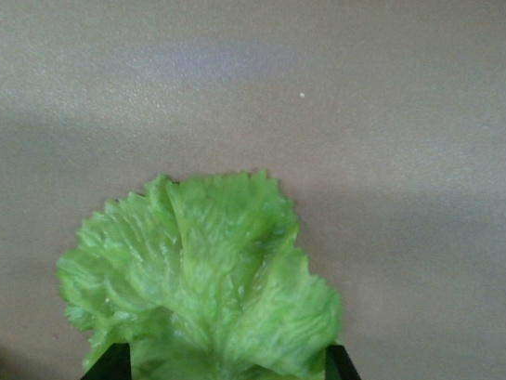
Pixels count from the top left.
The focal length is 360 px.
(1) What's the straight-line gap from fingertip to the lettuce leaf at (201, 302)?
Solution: 1.5 in
